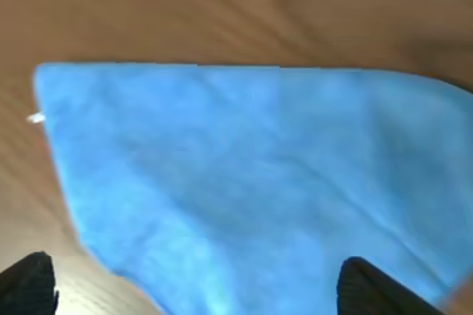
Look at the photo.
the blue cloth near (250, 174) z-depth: 0.29 m.
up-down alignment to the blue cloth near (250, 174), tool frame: Down: 0.07 m.
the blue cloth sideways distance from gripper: Right: 0.04 m.
